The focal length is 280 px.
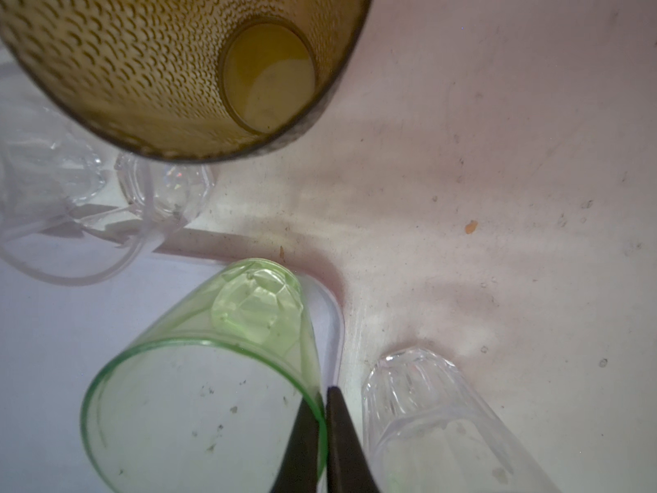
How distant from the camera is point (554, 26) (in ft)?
0.45

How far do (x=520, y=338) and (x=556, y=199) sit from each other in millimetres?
82

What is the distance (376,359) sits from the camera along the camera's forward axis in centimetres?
18.1

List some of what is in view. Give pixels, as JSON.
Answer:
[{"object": "green glass", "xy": [195, 385]}]

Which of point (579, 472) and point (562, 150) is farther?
point (579, 472)

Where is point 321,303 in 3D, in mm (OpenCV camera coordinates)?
(-5, 33, 168)

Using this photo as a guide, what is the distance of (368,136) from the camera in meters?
0.15

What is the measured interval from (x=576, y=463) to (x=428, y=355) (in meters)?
0.14

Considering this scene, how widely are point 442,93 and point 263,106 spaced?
0.302 feet

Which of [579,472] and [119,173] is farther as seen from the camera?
[579,472]

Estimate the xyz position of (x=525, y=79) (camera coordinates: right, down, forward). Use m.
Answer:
(0.099, -0.078, 0.143)

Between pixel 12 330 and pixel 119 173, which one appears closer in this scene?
pixel 119 173

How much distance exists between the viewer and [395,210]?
15.8 cm

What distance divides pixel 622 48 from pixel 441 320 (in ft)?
0.51

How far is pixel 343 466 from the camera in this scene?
0.06 m

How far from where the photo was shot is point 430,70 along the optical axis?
5.54 inches

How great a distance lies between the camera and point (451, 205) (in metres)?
0.16

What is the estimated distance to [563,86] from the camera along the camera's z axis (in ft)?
0.47
